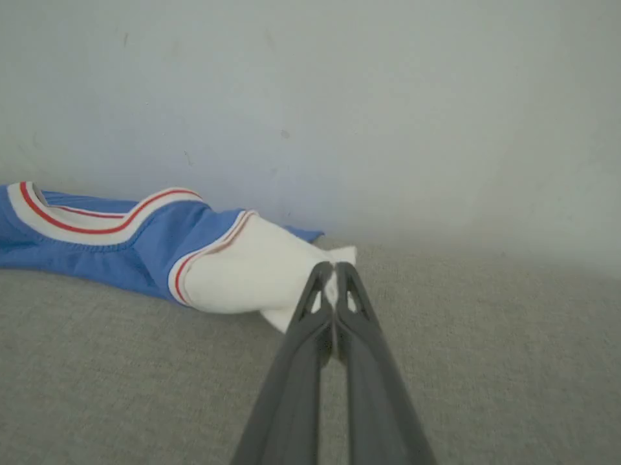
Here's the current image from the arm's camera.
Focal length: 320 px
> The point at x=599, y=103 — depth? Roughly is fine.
~0.26 m
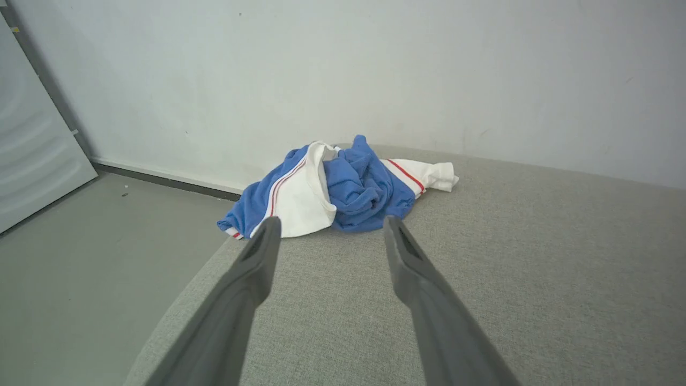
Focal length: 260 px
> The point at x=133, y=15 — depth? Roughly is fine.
~0.69 m
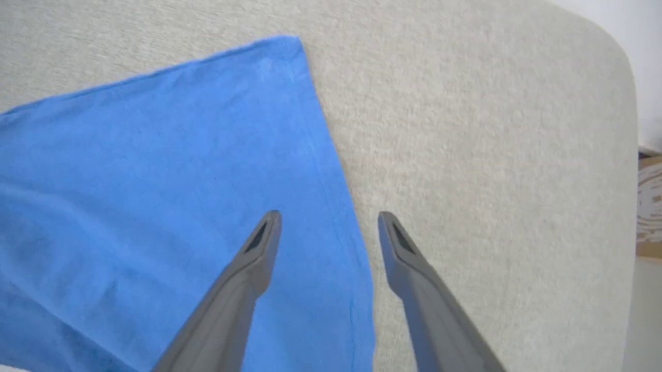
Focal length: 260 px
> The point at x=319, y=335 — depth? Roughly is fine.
~0.18 m
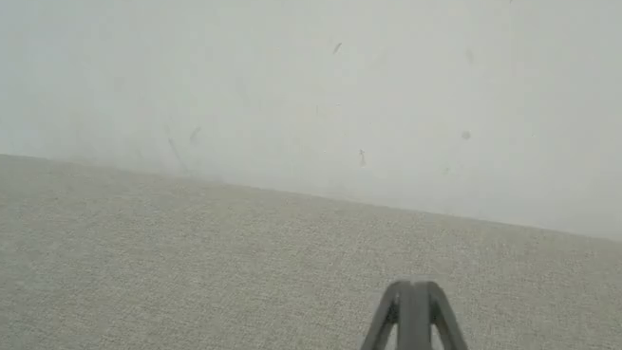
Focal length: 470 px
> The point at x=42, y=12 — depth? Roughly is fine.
~0.68 m
